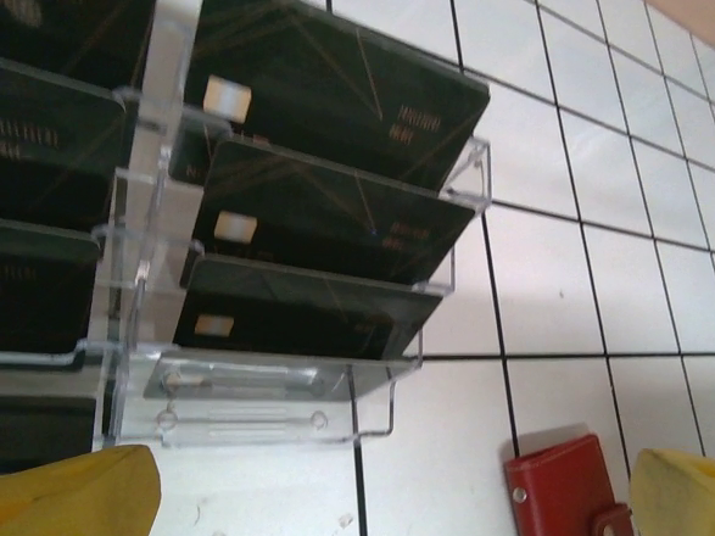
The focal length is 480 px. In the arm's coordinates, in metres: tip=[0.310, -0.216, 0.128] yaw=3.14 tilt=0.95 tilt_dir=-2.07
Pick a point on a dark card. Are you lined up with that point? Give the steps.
Dark card: at (314, 84)
Spot straight below the gripper: (225, 466)
Error right in the image ≈ -0.015 m (measured parallel to the ground, though from here the point appears right of the landing spot)
Error up in the image ≈ 0.098 m
Image right, in the arm's axes = (cos(yaw), sin(yaw)) = (cos(3.14), sin(3.14)) = (-1.000, 0.002)
Image up, in the arm's axes = (-sin(yaw), cos(yaw)) = (-0.002, -1.000)
Move = error right × image right + error up × image up = -0.015 × (-1.000, 0.002) + 0.098 × (-0.002, -1.000) = (0.015, -0.098) m
Target = tip + move = (0.310, -0.216) + (0.015, -0.098) = (0.325, -0.314) m
Length of the move = √(0.015² + (-0.098)²) = 0.099 m
Lined up (within 0.02 m)? 0.099 ≥ 0.02, so no
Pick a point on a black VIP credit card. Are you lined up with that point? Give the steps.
Black VIP credit card: at (261, 307)
Spot straight below the gripper: (225, 466)
Error right in the image ≈ -0.010 m (measured parallel to the ground, though from here the point appears right of the landing spot)
Error up in the image ≈ 0.048 m
Image right, in the arm's axes = (cos(yaw), sin(yaw)) = (cos(3.14), sin(3.14)) = (-1.000, 0.002)
Image up, in the arm's axes = (-sin(yaw), cos(yaw)) = (-0.002, -1.000)
Move = error right × image right + error up × image up = -0.010 × (-1.000, 0.002) + 0.048 × (-0.002, -1.000) = (0.010, -0.048) m
Target = tip + move = (0.310, -0.216) + (0.010, -0.048) = (0.320, -0.264) m
Length of the move = √(0.010² + (-0.048)²) = 0.049 m
Lined up (within 0.02 m)? 0.049 ≥ 0.02, so no
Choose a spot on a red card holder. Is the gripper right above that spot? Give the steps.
Red card holder: at (569, 518)
Spot straight below the gripper: (225, 466)
Error right in the image ≈ 0.176 m
Error up in the image ≈ -0.027 m
Image right, in the arm's axes = (cos(yaw), sin(yaw)) = (cos(3.14), sin(3.14)) = (-1.000, 0.002)
Image up, in the arm's axes = (-sin(yaw), cos(yaw)) = (-0.002, -1.000)
Move = error right × image right + error up × image up = 0.176 × (-1.000, 0.002) + (-0.027) × (-0.002, -1.000) = (-0.176, 0.027) m
Target = tip + move = (0.310, -0.216) + (-0.176, 0.027) = (0.134, -0.189) m
Length of the move = √((-0.176)² + 0.027²) = 0.178 m
Lined up (within 0.02 m)? 0.178 ≥ 0.02, so no
